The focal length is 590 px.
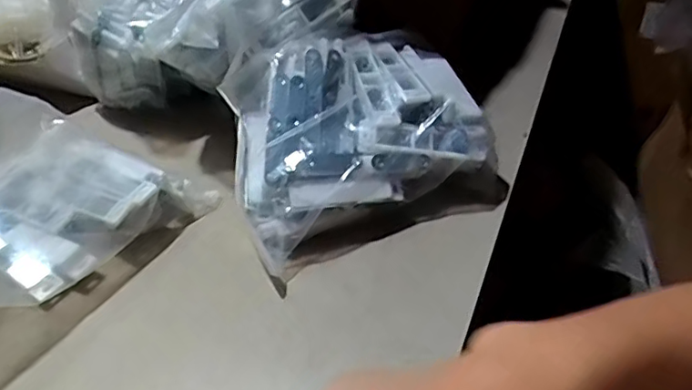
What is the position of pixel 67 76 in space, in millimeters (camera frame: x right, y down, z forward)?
(-260, -110, 551)

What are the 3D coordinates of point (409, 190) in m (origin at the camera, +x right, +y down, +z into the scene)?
(0.046, -0.003, 0.426)

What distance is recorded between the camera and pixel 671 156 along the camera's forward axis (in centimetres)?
76.5

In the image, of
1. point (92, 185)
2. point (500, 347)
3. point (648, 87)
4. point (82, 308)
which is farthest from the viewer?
point (648, 87)

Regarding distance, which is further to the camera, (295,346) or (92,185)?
(92,185)

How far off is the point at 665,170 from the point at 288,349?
0.64 meters

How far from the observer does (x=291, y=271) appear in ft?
1.32

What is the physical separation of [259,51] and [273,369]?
23.3 centimetres

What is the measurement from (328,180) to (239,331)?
0.12 meters

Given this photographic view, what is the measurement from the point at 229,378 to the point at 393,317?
10.8 cm

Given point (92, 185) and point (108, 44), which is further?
point (108, 44)

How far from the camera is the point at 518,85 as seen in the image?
54.9 centimetres

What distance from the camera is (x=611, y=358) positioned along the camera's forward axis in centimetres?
25.2

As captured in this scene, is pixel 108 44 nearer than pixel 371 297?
No

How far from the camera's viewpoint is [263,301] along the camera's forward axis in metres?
0.39

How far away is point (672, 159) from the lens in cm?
75.5

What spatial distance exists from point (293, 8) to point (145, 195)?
0.589ft

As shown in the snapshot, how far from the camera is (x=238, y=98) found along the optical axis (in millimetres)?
449

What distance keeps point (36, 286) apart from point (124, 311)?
0.201ft

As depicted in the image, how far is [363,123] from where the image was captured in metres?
0.42

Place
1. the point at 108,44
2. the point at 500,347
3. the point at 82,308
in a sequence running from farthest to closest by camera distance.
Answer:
1. the point at 108,44
2. the point at 82,308
3. the point at 500,347

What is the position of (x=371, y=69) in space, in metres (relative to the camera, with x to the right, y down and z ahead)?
(0.019, -0.096, 0.451)

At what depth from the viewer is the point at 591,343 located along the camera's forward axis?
0.840 ft
